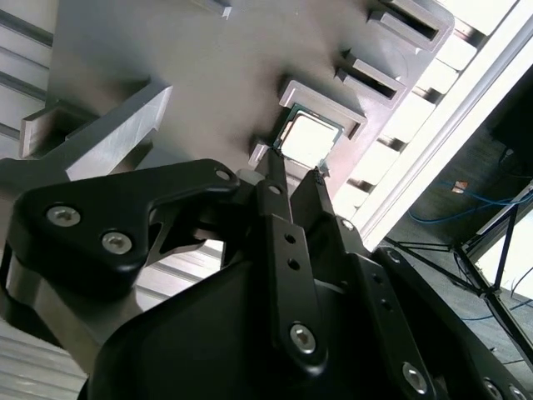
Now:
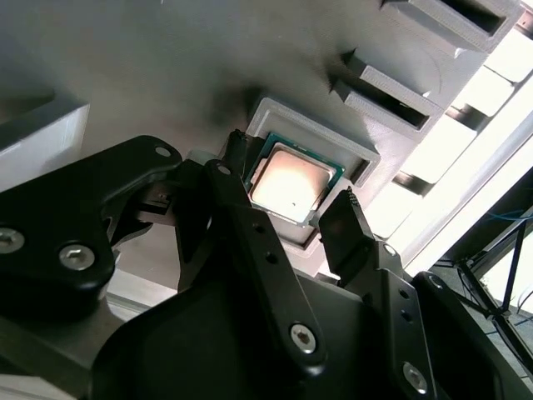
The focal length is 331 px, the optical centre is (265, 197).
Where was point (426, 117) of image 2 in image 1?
[395, 91]
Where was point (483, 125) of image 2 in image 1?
[439, 100]
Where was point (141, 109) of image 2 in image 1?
[207, 89]
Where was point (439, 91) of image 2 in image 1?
[406, 76]
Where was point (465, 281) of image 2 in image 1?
[462, 265]
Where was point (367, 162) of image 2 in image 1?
[359, 124]
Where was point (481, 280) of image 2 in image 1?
[476, 264]
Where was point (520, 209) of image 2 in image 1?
[511, 196]
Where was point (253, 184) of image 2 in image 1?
[282, 140]
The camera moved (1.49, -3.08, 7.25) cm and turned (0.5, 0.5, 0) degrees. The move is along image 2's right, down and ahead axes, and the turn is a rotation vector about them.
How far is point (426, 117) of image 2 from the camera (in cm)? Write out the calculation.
In image 1: (395, 91)
Lens distortion: small
With the camera's turn undone = (395, 91) rotated by (-0.5, -0.5, 0) degrees = (391, 95)
Disparity in x = 391 - 426 = -35 px
Pixels from centre = 391 - 265 = 126 px
Depth = (focal length * move right - pixels from centre * move ahead) / disparity = (331 * 1.49 - 126 * 7.25) / (-35) = (493.19 - 913.5) / (-35) = -420.31 / (-35) = 12.0 cm
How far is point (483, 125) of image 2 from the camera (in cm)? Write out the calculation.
In image 1: (439, 100)
Lens distortion: small
With the camera's turn undone = (439, 100) rotated by (-0.5, -0.5, 0) degrees = (435, 104)
Disparity in x = 435 - 483 = -48 px
Pixels from centre = 435 - 265 = 170 px
Depth = (focal length * move right - pixels from centre * move ahead) / disparity = (331 * 1.49 - 170 * 7.25) / (-48) = (493.19 - 1232.5) / (-48) = -739.31 / (-48) = 15.4 cm
